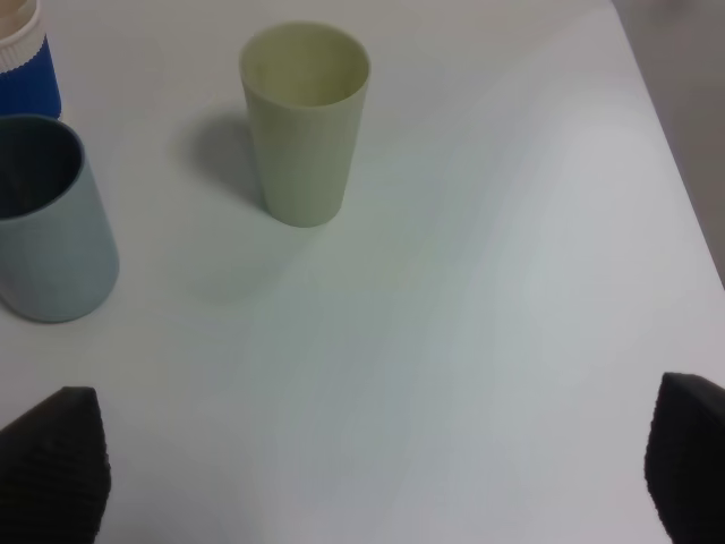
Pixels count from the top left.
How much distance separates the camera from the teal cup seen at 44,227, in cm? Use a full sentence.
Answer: The camera is separated from the teal cup seen at 44,227 by 31.9cm.
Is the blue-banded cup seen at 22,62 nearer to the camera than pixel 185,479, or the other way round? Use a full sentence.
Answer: When pixel 185,479 and the blue-banded cup seen at 22,62 are compared by distance to the camera, the closer is pixel 185,479.
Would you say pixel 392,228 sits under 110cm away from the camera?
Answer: Yes
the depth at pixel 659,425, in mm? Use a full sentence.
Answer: Pixel 659,425 lies at roughly 118mm from the camera.
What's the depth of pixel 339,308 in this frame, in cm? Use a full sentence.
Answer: In camera coordinates, pixel 339,308 has a depth of 40.7cm.
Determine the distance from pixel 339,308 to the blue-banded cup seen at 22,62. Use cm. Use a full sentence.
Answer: The segment joining pixel 339,308 and the blue-banded cup seen at 22,62 has a length of 24.2cm.
